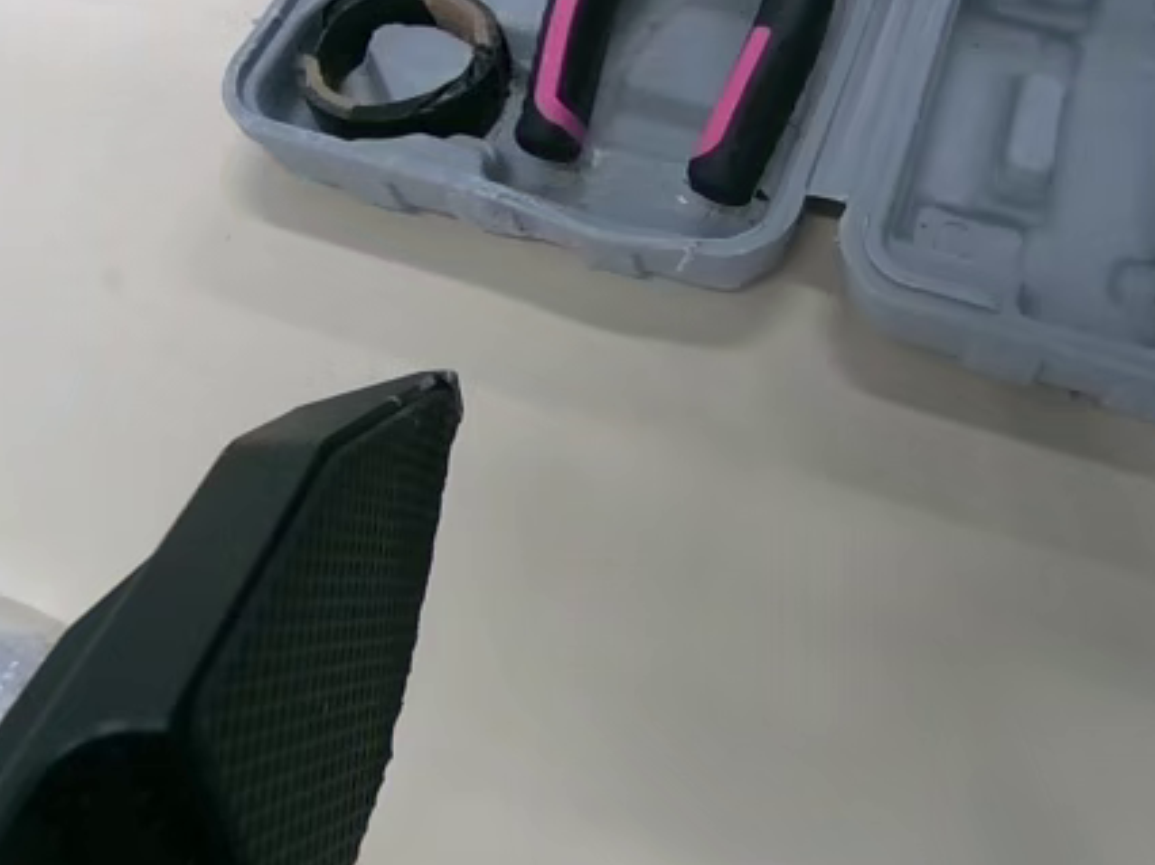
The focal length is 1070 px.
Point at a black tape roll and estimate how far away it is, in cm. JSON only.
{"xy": [464, 104], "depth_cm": 22.3}
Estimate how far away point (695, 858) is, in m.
0.17
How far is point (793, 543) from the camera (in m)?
0.19
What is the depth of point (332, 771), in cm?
7.1
